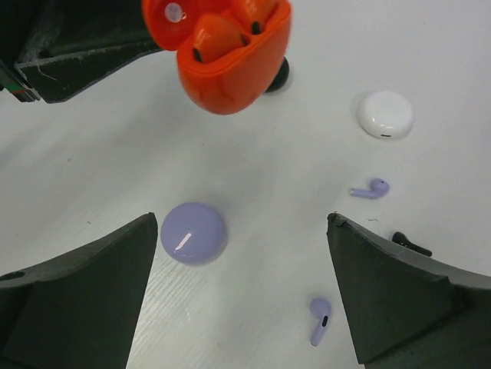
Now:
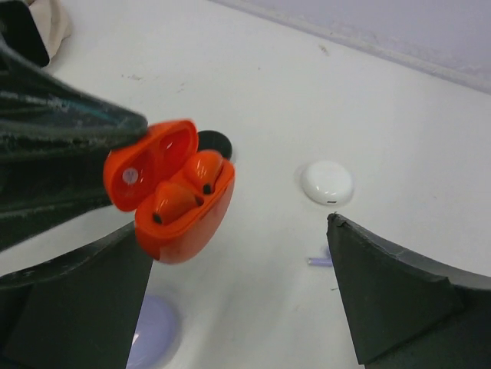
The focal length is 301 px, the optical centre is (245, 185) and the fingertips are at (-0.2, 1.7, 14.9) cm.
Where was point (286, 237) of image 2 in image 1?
[333, 166]
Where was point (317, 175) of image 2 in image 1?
[375, 107]
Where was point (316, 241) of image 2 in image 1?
[362, 172]
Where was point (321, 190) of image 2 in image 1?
[377, 122]
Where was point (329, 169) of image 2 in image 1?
[389, 101]
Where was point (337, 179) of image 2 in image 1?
[396, 112]
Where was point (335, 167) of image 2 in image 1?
[395, 99]
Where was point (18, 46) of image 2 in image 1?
out of view
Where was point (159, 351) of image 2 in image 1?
[207, 250]
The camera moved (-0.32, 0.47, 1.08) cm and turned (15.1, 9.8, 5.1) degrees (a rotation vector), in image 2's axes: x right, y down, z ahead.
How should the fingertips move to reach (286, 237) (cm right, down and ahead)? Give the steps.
In image 1: (333, 166)
Lens distortion: small
With the camera's turn undone = (333, 166) rotated by (-15.1, -9.8, -5.1) degrees = (282, 240)
Parallax in x = 282 - 286 = -4 px, too small to triangulate
Depth by eye ~ 26.6 cm
Right of the camera = (x - centre x) * depth / focal length = (286 - 245) * 26.6 / 301 = 3.6 cm
Down from the camera = (y - centre y) * depth / focal length = (237 - 185) * 26.6 / 301 = 4.6 cm
From the fingertips = (right, down, depth) - fingertips = (3.6, 4.6, 26.6) - (-0.2, 1.7, 14.9) = (3.8, 2.9, 11.7) cm
Between the fingers? no
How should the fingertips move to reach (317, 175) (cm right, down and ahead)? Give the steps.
In image 1: (375, 107)
Lens distortion: small
With the camera's turn undone = (375, 107) rotated by (-15.1, -9.8, -5.1) degrees = (311, 182)
Parallax in y = 182 - 175 = 7 px, too small to triangulate
Depth by eye ~ 29.0 cm
Right of the camera = (x - centre x) * depth / focal length = (317 - 245) * 29.0 / 301 = 6.9 cm
Down from the camera = (y - centre y) * depth / focal length = (175 - 185) * 29.0 / 301 = -1.0 cm
From the fingertips = (right, down, depth) - fingertips = (6.9, -1.0, 29.0) - (-0.2, 1.7, 14.9) = (7.1, -2.7, 14.1) cm
Between the fingers? no
